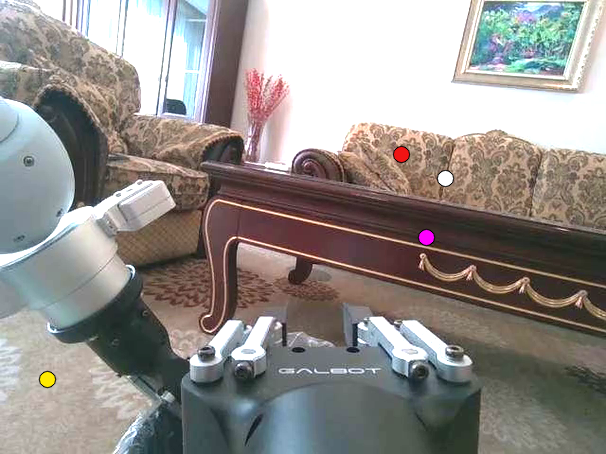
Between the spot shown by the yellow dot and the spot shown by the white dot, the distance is 2.4 meters.
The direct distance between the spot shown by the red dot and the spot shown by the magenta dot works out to 1.8 meters.
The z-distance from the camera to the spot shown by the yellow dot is 0.8 meters.
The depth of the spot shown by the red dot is 2.5 meters.
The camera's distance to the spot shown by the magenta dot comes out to 0.9 meters.
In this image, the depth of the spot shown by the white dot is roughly 2.5 meters.
